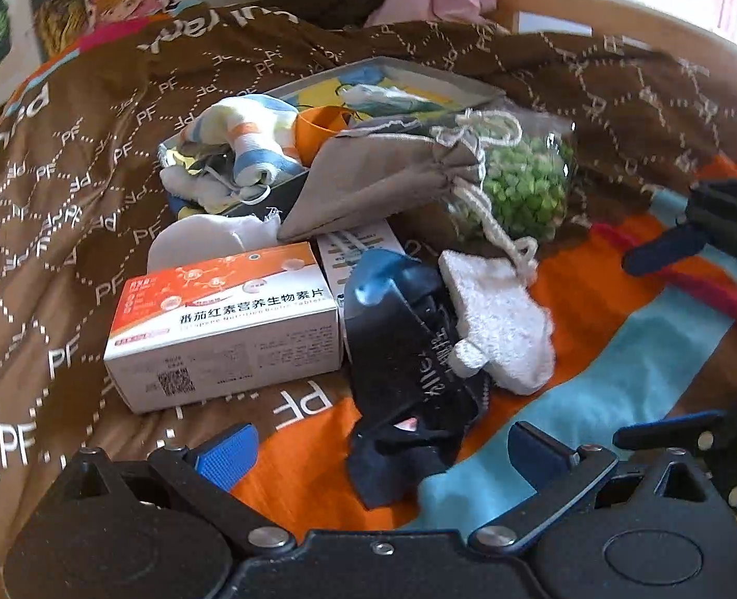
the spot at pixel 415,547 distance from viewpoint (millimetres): 53
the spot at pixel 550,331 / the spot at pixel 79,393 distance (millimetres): 298
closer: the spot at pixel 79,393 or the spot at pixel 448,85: spot at pixel 79,393
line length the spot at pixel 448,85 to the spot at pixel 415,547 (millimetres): 512
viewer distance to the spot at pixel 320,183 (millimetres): 283
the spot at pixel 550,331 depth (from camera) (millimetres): 210
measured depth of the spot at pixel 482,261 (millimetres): 243
